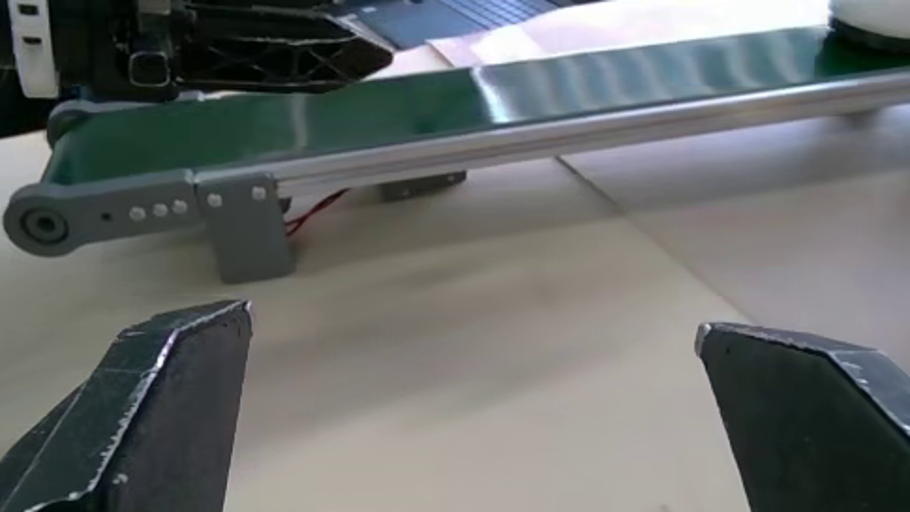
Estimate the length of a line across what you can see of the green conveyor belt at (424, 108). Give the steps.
Actual size ≈ 45.1 cm
Opposite edges: (54, 153), (879, 54)
Size in pixels = √((879 − 54)² + (153 − 54)²) = 831 px
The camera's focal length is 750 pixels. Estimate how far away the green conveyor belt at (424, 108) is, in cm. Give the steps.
Distance from the camera = focal length × actual size ÷ size in pixels = 750 × 45.1 ÷ 831 = 40.7 cm
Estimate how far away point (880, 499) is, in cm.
6.8
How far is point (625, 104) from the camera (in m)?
0.380
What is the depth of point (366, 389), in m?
0.335
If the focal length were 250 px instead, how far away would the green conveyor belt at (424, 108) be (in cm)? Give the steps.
Distance from the camera = focal length × actual size ÷ size in pixels = 250 × 45.1 ÷ 831 = 13.6 cm
